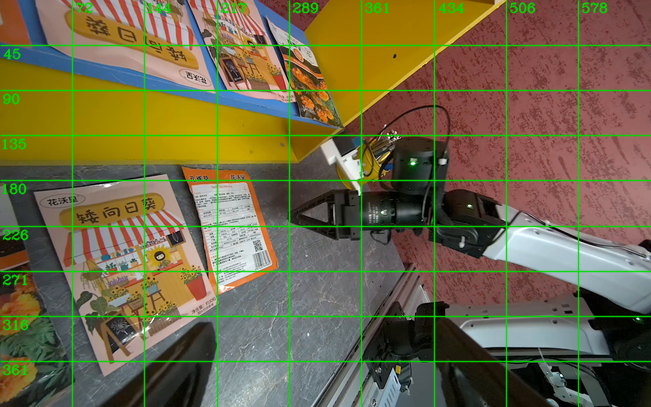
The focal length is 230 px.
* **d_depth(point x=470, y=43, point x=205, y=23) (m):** 0.340
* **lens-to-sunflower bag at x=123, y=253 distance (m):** 0.248
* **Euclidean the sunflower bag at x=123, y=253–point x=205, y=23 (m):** 0.255
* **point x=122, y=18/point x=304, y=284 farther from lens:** point x=304, y=284
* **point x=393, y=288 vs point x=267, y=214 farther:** point x=393, y=288
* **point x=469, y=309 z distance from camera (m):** 0.422
